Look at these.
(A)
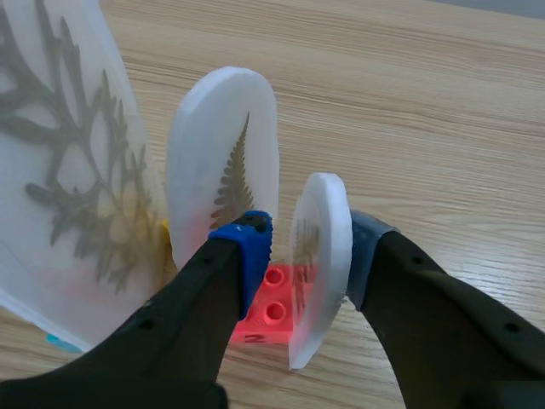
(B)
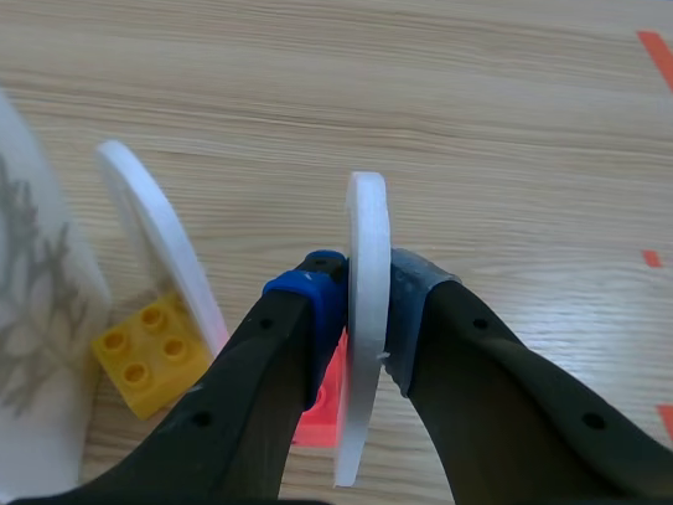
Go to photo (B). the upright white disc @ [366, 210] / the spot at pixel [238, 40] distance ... 24 centimetres
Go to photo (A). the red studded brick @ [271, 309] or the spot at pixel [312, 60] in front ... The red studded brick @ [271, 309]
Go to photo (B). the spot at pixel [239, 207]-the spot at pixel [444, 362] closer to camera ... The spot at pixel [444, 362]
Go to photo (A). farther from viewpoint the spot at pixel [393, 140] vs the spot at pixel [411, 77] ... The spot at pixel [411, 77]
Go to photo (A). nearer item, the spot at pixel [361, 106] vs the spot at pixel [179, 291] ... The spot at pixel [179, 291]
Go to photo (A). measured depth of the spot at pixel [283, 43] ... 29 centimetres
